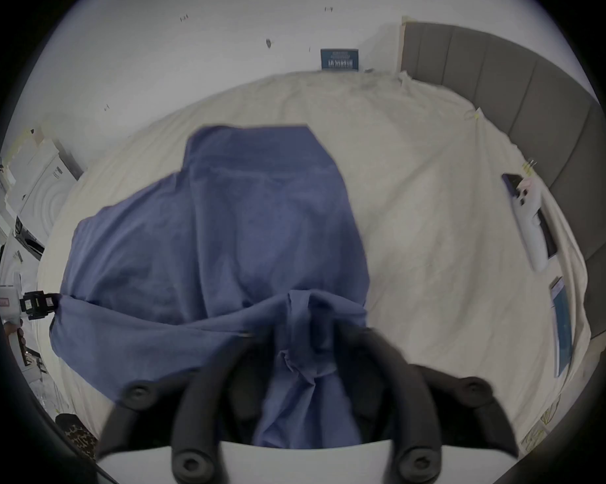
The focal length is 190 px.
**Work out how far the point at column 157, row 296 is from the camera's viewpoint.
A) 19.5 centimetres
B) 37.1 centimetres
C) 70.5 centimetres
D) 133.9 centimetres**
A

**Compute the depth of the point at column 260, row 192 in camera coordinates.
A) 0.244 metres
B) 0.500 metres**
A

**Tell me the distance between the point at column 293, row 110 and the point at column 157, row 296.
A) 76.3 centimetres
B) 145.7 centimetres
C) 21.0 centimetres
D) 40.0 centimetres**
D

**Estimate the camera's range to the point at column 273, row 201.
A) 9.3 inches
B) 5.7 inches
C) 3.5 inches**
A

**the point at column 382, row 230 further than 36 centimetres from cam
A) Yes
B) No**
B

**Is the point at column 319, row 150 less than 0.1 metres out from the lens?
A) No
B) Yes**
A

